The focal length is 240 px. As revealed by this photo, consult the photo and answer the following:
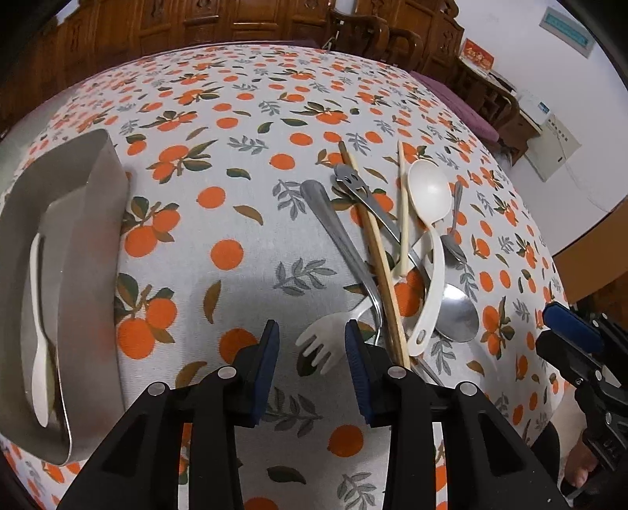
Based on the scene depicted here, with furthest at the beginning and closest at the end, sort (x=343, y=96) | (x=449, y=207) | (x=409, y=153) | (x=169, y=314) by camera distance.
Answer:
(x=343, y=96) > (x=409, y=153) > (x=449, y=207) > (x=169, y=314)

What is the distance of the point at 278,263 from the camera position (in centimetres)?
14.7

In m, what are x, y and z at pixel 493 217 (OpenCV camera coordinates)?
(0.224, -0.061, 0.234)

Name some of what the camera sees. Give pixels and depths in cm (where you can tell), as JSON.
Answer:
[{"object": "white plastic fork", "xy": [322, 345], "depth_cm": 13.1}, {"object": "orange-print tablecloth", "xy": [220, 219], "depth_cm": 15.1}, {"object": "metal tray", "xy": [97, 203]}, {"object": "white ladle", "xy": [429, 219], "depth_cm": 18.4}]

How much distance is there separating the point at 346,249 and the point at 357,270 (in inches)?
0.63

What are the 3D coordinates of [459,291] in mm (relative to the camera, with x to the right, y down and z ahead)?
(114, 19, 164)

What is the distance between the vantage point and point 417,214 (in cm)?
19.4

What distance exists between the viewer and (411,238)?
0.180m

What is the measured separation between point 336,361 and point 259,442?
0.064 m

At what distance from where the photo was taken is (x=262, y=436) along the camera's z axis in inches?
4.02

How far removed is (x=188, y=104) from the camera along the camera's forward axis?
0.678 feet

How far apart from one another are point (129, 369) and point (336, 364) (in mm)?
122

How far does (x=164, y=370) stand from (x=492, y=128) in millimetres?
1312

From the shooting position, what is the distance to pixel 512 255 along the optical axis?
0.213m

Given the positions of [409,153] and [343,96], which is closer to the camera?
[409,153]

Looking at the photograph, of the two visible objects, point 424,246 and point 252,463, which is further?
point 424,246

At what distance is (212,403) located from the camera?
61 millimetres

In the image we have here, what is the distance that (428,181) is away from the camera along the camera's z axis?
0.199 m
